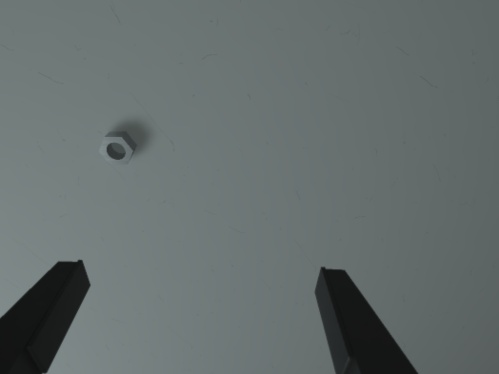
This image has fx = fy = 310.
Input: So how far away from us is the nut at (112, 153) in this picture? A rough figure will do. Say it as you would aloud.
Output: twenty-eight centimetres
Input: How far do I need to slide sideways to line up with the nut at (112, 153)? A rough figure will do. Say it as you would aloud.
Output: ten centimetres left
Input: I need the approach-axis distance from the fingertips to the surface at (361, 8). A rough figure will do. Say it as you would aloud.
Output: eighteen centimetres
